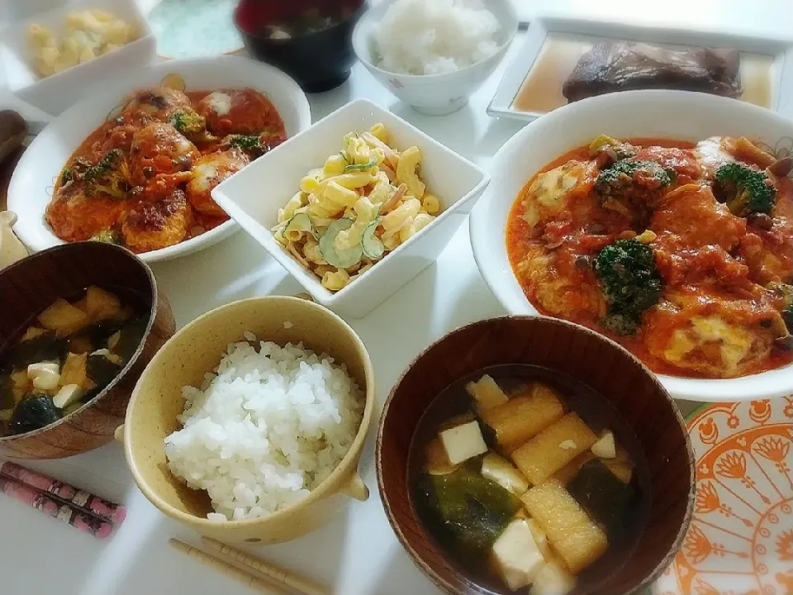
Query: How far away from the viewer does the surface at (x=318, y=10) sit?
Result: The surface at (x=318, y=10) is at a depth of 0.682m.
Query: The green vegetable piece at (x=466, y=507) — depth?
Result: Relative to the camera, the green vegetable piece at (x=466, y=507) sits at a depth of 0.402m.
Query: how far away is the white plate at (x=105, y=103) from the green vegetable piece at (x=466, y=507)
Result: Between the green vegetable piece at (x=466, y=507) and the white plate at (x=105, y=103), the distance is 0.407m.
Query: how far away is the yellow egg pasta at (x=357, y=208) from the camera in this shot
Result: In camera coordinates, the yellow egg pasta at (x=357, y=208) has a depth of 0.493m.
